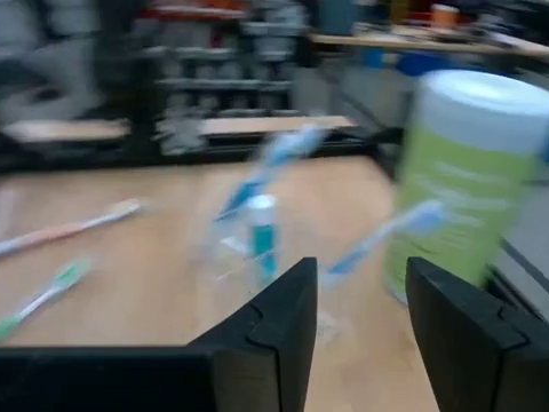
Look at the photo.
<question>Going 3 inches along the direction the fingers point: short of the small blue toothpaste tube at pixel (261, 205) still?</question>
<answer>Yes.</answer>
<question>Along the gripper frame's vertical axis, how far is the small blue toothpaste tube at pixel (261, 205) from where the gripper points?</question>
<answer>2.3 inches down.</answer>
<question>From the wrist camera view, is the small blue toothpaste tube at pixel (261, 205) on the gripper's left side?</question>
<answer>Yes.</answer>
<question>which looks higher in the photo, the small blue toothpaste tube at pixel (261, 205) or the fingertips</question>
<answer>The small blue toothpaste tube at pixel (261, 205).</answer>
